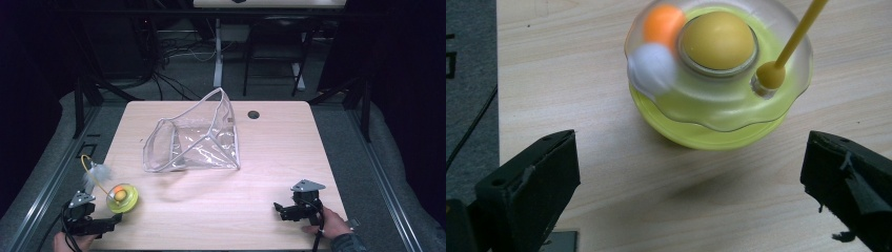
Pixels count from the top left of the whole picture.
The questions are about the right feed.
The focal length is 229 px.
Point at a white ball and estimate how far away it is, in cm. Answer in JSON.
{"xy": [653, 65], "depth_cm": 10.0}
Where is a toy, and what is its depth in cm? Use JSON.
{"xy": [720, 74], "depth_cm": 9.5}
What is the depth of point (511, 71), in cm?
15.5
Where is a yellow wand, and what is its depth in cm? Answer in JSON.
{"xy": [796, 36], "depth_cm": 6.7}
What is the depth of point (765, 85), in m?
0.083
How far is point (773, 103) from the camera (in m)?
0.091
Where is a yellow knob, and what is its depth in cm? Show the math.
Location: (718, 39)
Edge pixels: (693, 59), (743, 22)
Apparent span = √((743 - 693)² + (59 - 22)²) = 62 px
Real span ≈ 2.8 cm
Depth = focal length × real span / apparent span = 229 × 2.8 / 62 = 10.3 cm
